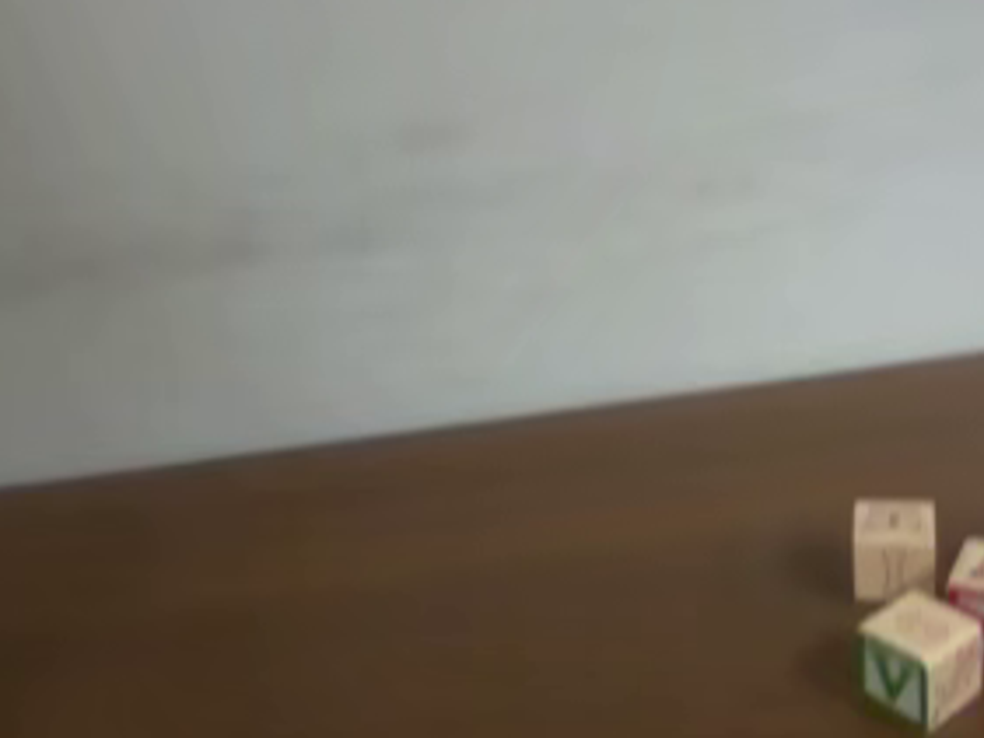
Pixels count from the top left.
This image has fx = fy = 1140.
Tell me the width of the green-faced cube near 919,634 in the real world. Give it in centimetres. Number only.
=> 4.4
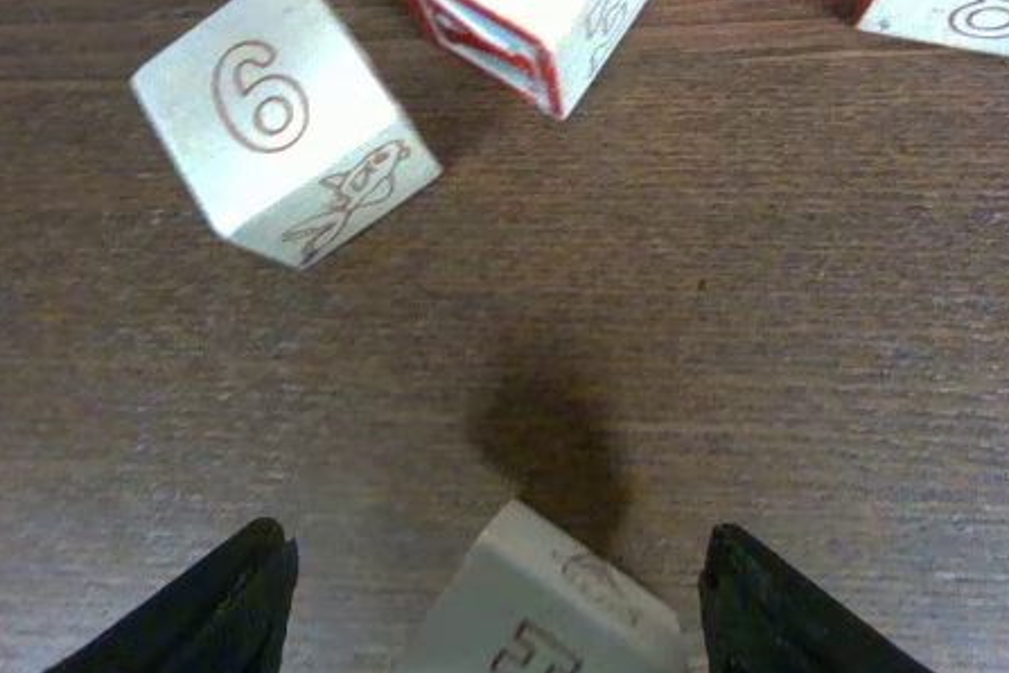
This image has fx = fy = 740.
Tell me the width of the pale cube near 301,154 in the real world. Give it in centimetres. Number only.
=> 3.1
